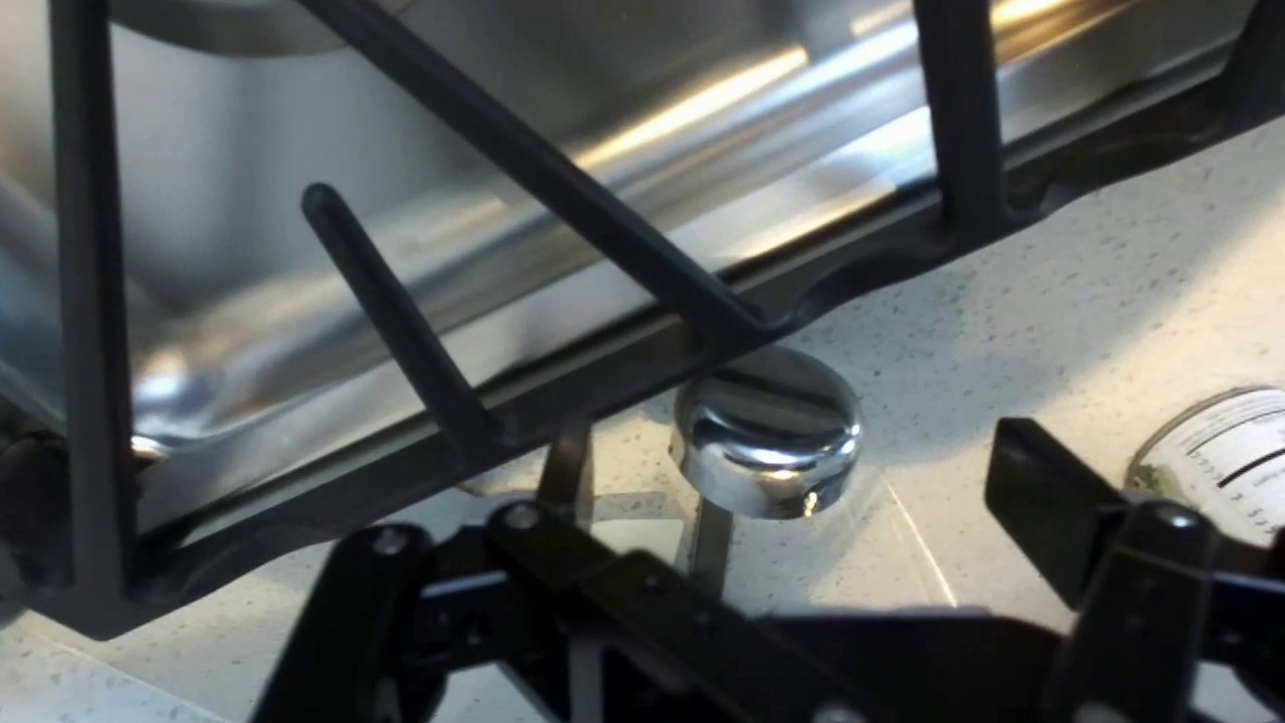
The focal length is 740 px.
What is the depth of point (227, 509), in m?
0.21
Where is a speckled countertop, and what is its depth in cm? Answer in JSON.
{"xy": [1024, 331], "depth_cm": 25.8}
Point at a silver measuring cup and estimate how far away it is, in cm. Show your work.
Pixel: (768, 433)
Endpoints: (673, 424), (860, 440)
Apparent size = sqrt((860 - 673)**2 + (440 - 424)**2) = 188 px
Physical size ~ 5.3 cm
Depth = focal length * physical size / apparent size = 740 * 5.3 / 188 = 20.9 cm
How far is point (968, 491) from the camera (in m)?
0.32
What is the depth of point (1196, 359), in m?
0.28
